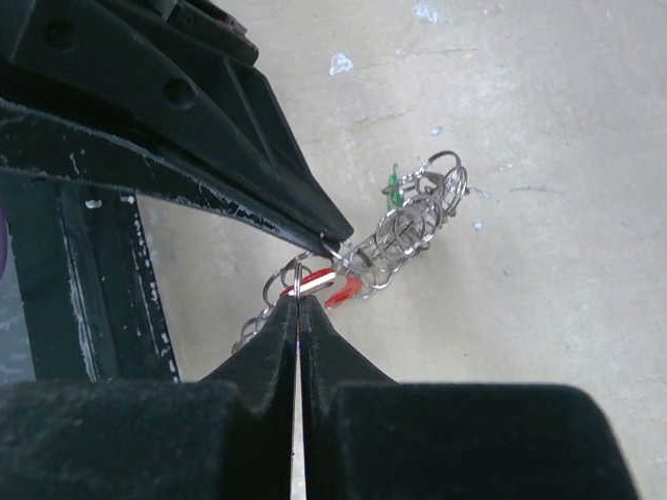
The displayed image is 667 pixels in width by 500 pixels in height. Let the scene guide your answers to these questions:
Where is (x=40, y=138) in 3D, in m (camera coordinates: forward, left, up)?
(0.117, 0.080, 0.030)

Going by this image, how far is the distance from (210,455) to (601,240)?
318mm

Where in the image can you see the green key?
(392, 189)

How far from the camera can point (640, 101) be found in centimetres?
30.1

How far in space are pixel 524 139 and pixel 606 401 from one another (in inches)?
6.78

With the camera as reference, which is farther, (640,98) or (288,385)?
(640,98)

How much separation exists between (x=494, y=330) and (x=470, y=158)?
0.375 feet

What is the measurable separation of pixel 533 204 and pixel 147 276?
0.274 metres

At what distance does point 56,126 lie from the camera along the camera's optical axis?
0.118 metres

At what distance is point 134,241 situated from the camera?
1.092 feet

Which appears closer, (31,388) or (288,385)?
(31,388)

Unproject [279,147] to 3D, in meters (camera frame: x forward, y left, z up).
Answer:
(0.179, 0.022, 0.041)

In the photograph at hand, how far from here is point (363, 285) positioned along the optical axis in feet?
0.992

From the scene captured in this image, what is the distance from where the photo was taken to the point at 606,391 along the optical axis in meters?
0.284

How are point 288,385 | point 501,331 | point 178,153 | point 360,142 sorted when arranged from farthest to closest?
point 360,142 > point 501,331 > point 178,153 > point 288,385

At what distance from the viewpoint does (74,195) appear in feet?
1.120

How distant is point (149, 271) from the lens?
1.082 ft

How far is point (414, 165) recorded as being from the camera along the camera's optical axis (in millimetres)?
315
